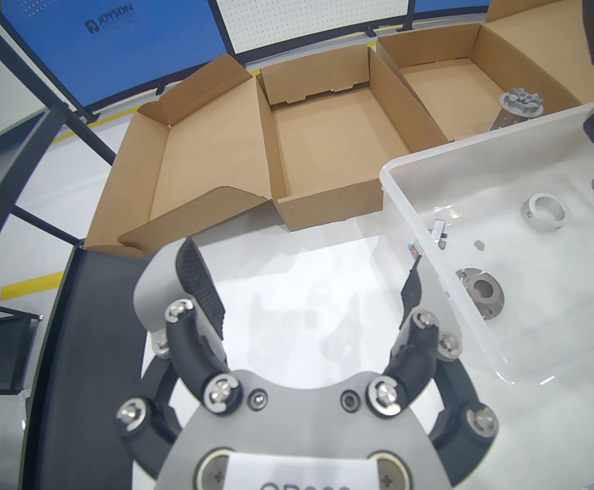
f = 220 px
checking depth order, the point at (270, 122) or the point at (272, 295) nearer the camera?
=> point at (272, 295)
How far is the point at (270, 159) away from the point at (338, 283), in inches?
=> 7.3
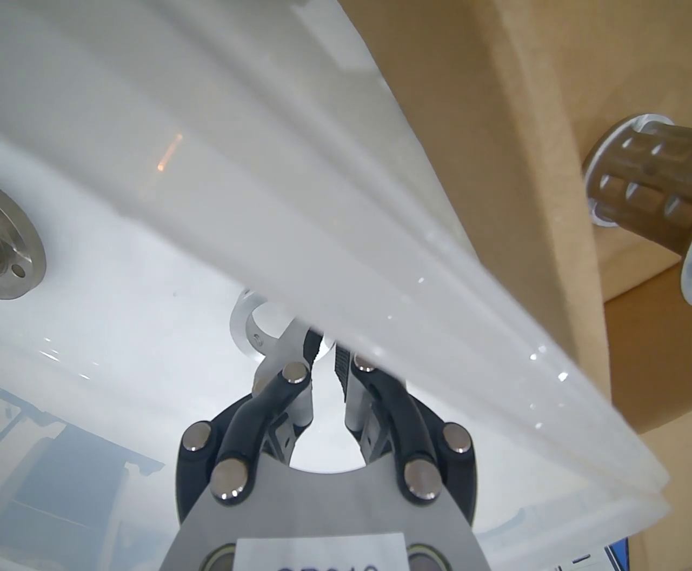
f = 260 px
checking depth order, the point at (134, 437) or the point at (414, 262) nearer the camera?
=> point at (414, 262)
How far is the point at (313, 334) away from the point at (109, 27), in inches?
=> 4.9
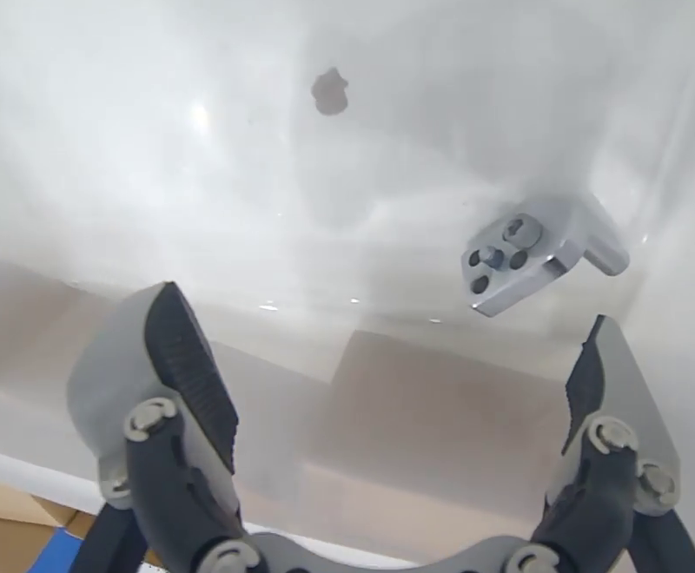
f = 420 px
How far is the point at (228, 73) away from the point at (319, 209), in inches?
=> 2.0
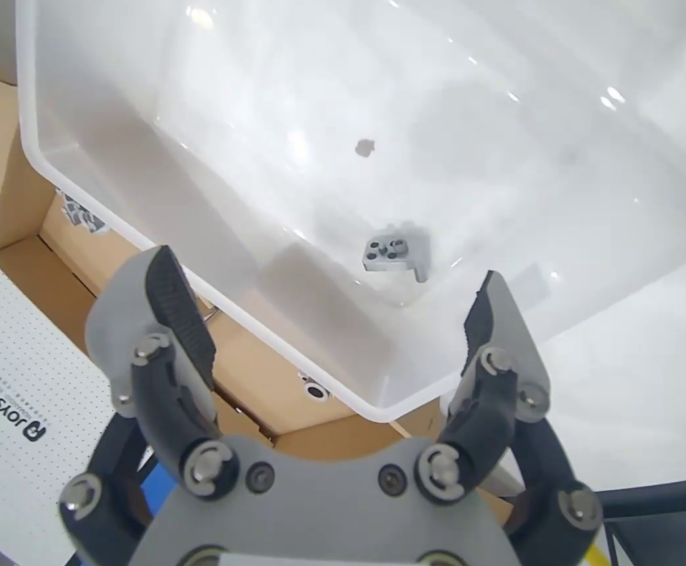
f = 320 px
How far is the point at (606, 315) away from the point at (431, 132), in inches?
=> 6.8
